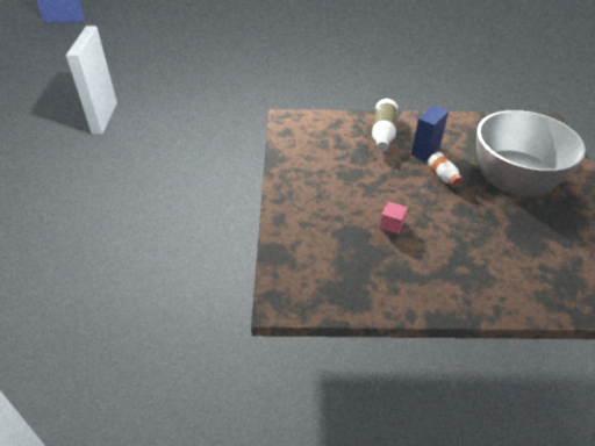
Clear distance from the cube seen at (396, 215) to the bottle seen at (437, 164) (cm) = 16.3
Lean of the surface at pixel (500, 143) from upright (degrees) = 23
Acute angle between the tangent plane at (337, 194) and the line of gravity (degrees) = 90
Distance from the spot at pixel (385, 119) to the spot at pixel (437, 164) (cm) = 19.1
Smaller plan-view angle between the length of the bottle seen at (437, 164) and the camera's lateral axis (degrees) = 67
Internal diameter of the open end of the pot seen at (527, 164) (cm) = 22.8
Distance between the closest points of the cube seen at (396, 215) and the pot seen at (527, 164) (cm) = 23.8
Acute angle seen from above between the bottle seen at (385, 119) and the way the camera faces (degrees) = 10
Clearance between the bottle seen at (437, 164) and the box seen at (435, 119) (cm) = 2.5
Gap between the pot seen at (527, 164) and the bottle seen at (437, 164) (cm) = 5.7
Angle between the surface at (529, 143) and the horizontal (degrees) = 68
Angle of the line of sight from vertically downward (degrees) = 45
